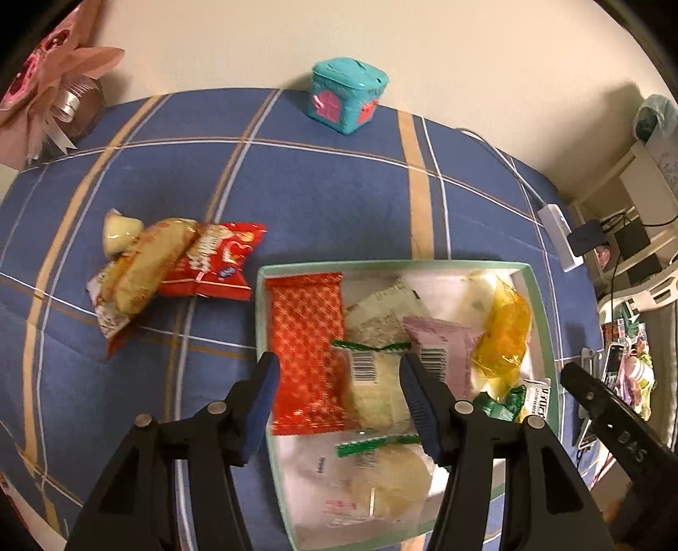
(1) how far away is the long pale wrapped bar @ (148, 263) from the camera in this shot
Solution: 0.146 meters.
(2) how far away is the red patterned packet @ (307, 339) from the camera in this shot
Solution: 0.182 meters.
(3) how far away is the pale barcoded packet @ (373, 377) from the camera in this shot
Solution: 0.158 meters.
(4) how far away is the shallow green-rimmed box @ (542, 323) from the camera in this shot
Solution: 0.227 meters.
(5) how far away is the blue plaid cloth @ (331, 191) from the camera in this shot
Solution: 0.251 meters.
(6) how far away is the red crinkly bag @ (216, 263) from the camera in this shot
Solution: 0.164 meters.
